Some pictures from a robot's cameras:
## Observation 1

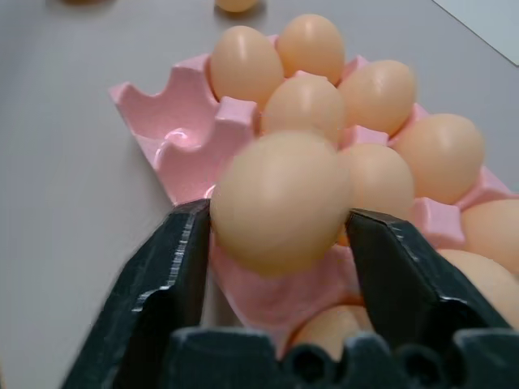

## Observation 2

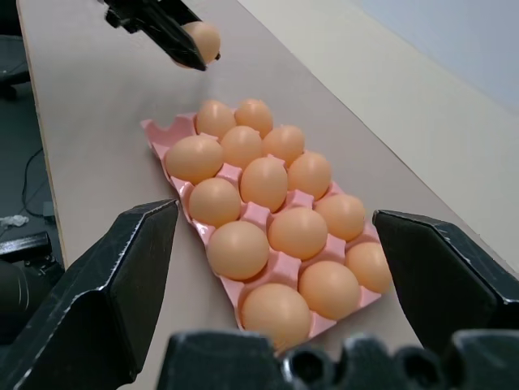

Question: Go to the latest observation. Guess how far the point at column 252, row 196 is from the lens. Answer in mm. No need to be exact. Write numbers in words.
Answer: Two hundred fifty-five millimetres.

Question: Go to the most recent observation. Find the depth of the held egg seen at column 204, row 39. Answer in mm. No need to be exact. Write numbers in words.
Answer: Three hundred seventeen millimetres.

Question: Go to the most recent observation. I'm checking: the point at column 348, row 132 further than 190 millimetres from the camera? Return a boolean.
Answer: True

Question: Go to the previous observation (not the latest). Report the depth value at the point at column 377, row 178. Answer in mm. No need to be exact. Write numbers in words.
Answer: One hundred twenty-one millimetres.

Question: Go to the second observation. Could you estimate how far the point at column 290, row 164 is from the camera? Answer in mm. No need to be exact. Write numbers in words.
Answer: Three hundred one millimetres.

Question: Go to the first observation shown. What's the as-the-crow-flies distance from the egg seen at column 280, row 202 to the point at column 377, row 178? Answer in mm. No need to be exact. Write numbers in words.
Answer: Fifty-five millimetres.

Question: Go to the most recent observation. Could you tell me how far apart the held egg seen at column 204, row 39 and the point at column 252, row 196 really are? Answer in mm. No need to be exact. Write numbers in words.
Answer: One hundred seventy-three millimetres.

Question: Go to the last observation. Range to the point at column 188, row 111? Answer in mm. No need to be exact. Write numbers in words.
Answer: Three hundred sixty-nine millimetres.

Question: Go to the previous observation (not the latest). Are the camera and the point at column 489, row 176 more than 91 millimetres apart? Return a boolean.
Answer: True

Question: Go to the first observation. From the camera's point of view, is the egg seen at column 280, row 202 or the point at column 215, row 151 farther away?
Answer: The point at column 215, row 151.

